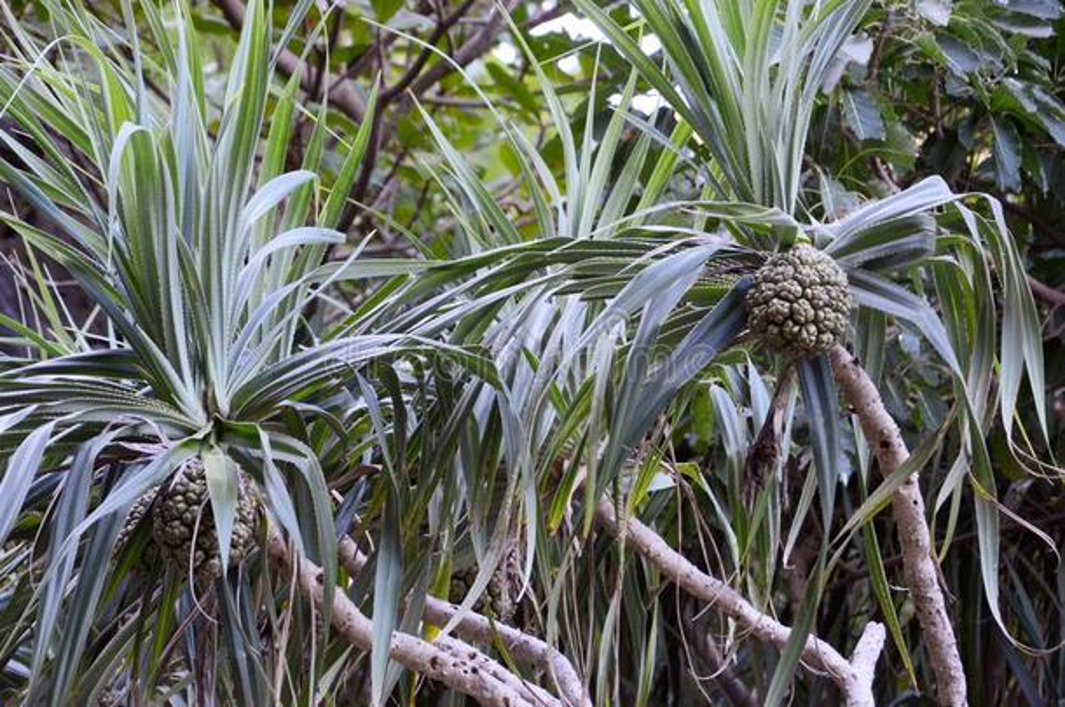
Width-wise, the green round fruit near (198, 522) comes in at 0.18 m.
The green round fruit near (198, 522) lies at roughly 3.48 m from the camera.
